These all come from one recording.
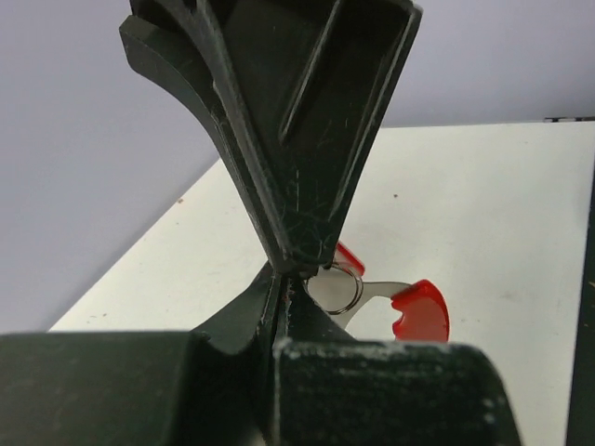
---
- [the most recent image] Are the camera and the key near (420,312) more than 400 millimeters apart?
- No.
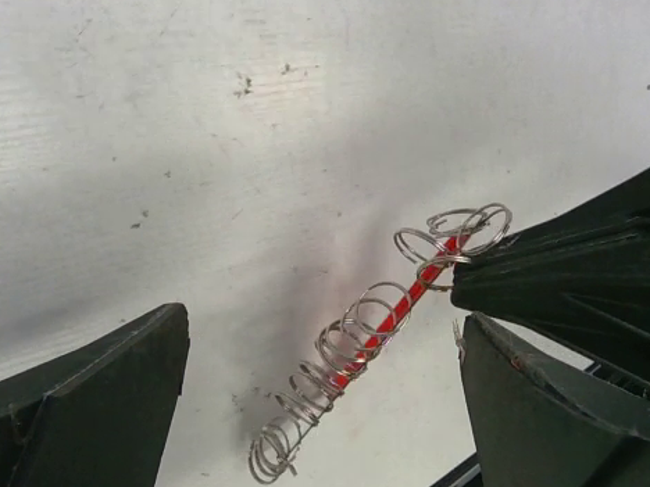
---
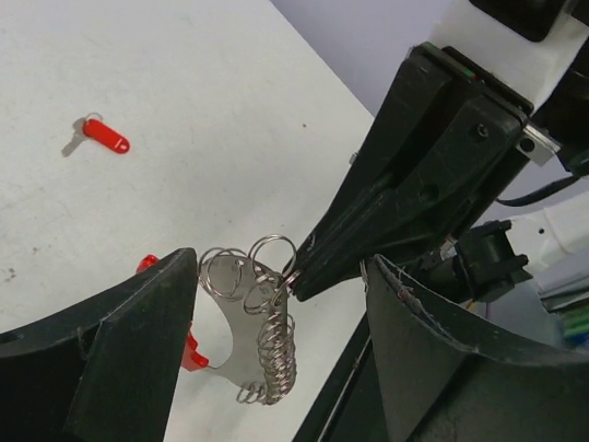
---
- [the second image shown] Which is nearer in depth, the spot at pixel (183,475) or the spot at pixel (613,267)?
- The spot at pixel (613,267).
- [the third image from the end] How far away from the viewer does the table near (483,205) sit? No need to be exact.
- Approximately 476 millimeters.
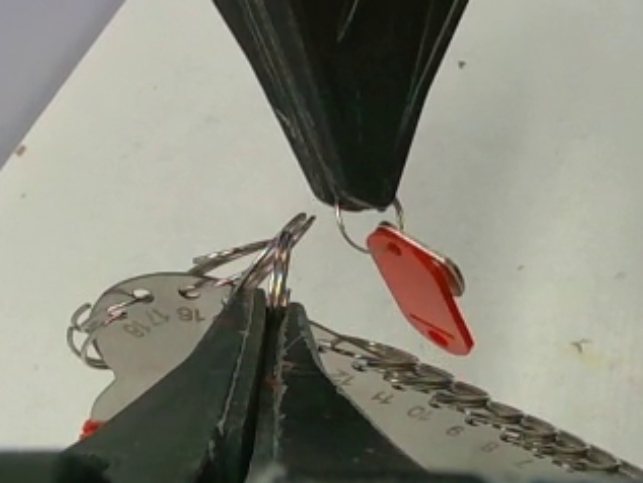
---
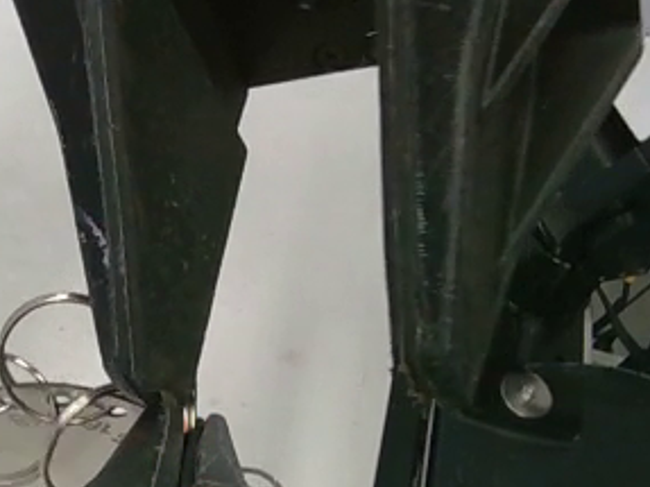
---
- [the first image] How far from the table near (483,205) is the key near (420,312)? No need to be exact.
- Approximately 366 millimeters.
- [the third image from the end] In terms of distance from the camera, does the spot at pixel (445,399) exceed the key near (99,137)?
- No.
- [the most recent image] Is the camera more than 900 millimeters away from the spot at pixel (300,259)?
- No.
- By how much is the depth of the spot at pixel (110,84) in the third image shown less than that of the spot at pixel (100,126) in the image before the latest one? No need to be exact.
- 294 millimeters.
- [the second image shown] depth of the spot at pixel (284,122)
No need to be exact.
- Approximately 273 millimeters.
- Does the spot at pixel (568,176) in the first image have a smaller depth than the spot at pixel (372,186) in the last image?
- Yes.
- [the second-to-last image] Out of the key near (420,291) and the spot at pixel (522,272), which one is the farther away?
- The spot at pixel (522,272).
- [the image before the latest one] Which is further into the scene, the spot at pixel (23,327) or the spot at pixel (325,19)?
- The spot at pixel (23,327).
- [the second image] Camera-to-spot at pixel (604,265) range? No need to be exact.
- Approximately 155 millimeters.
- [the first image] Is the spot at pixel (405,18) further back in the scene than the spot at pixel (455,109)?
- No.
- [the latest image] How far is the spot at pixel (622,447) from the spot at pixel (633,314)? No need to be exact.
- Approximately 97 millimeters.
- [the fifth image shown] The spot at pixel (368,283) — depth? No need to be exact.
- Approximately 548 millimeters.
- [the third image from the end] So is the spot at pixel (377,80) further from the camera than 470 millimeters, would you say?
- Yes.
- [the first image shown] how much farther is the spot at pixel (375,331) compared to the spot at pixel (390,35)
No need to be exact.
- Approximately 296 millimeters.
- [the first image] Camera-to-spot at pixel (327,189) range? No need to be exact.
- Approximately 100 millimeters.
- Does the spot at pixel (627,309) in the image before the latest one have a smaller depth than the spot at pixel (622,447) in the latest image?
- Yes.
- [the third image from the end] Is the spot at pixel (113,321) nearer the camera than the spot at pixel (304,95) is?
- Yes.
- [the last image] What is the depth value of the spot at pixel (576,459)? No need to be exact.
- Approximately 507 millimeters.
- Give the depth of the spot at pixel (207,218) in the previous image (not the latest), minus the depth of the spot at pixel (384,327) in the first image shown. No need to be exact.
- 202 millimeters.
